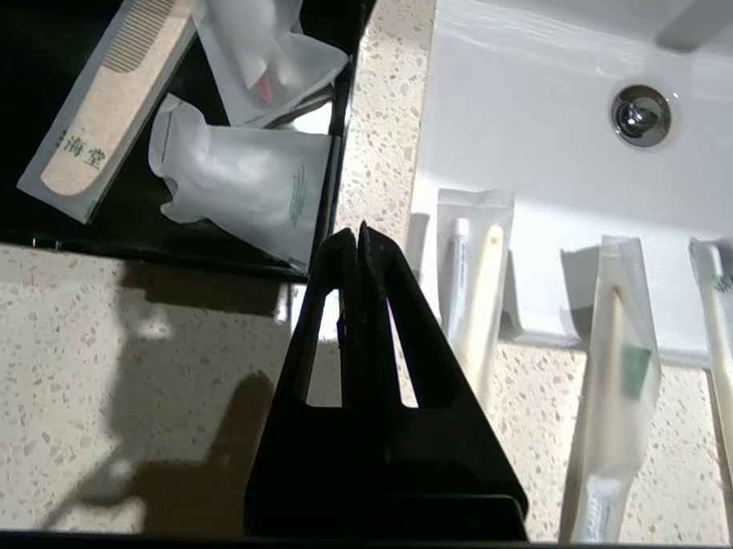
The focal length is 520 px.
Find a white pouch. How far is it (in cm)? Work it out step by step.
Pixel: (240, 173)
Edge pixels: (149, 160), (319, 204)
Size in the image = √((319 − 149)² + (204 − 160)²) = 176 px
True size ≈ 8.2 cm
Distance from the camera = focal length × true size ÷ size in the image = 520 × 8.2 ÷ 176 = 24.2 cm
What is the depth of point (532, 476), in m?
0.28
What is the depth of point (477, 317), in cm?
27.9
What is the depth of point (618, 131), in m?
0.47
